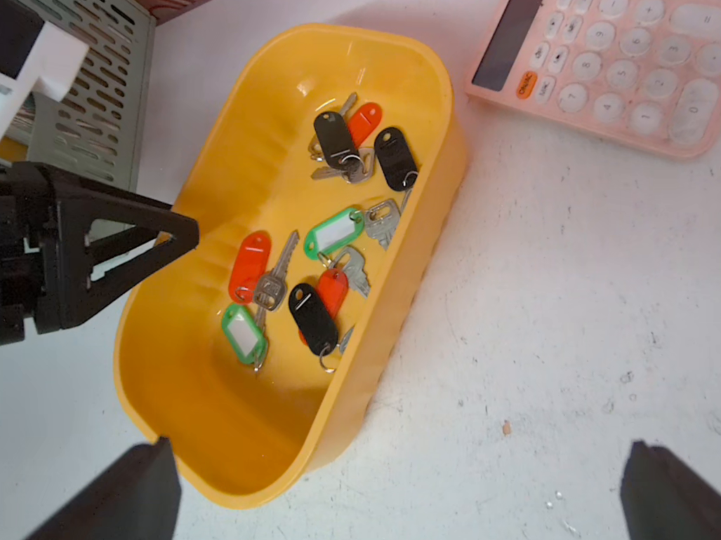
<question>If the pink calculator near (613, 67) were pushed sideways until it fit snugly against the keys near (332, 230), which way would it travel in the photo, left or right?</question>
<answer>left</answer>
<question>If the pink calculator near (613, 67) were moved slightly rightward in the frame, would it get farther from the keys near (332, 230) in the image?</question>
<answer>yes</answer>
